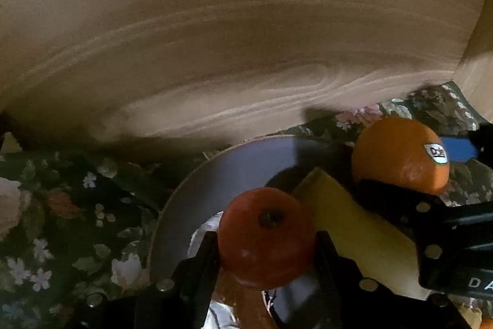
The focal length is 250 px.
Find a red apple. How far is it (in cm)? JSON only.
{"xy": [267, 231], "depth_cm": 9.6}
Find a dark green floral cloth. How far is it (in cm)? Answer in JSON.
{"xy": [69, 212], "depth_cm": 10.8}
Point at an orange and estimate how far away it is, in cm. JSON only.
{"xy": [399, 151], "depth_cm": 12.1}
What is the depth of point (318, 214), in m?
0.137
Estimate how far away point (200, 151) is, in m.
0.202
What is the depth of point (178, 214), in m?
0.149
